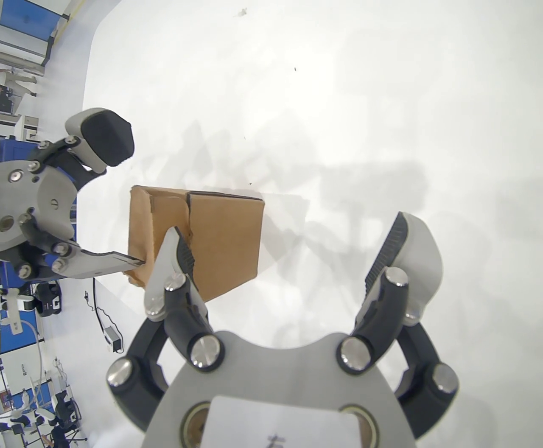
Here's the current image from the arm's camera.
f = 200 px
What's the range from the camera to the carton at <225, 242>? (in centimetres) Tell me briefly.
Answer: The camera is separated from the carton at <225, 242> by 15.6 cm.
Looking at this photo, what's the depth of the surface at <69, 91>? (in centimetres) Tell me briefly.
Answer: Looking through the camera, the surface at <69, 91> is about 276.0 cm away.
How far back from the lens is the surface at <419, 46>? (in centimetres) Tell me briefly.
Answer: The surface at <419, 46> has a depth from the camera of 13.0 cm.
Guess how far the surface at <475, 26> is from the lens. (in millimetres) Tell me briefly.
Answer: The range from the camera to the surface at <475, 26> is 114 mm.
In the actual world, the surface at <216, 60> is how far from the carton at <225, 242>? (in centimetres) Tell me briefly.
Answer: The straight-line distance between the surface at <216, 60> and the carton at <225, 242> is 21.5 cm.
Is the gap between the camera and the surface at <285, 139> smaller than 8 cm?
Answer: Nope.
